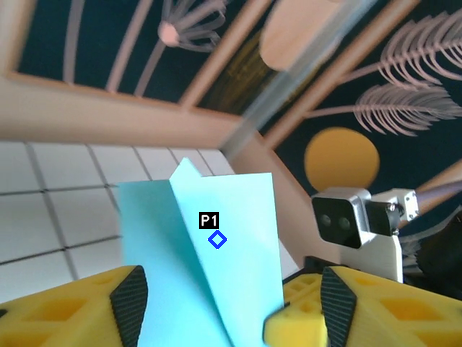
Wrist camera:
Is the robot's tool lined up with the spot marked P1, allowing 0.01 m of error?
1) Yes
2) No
2) No
